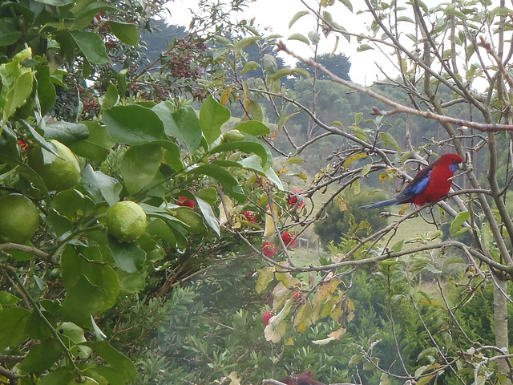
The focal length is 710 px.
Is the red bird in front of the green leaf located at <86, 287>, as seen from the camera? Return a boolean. false
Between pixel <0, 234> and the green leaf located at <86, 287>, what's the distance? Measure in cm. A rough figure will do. 13
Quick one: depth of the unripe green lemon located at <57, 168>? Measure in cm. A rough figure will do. 93
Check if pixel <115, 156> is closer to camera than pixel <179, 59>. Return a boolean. true
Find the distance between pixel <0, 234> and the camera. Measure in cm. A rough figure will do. 93
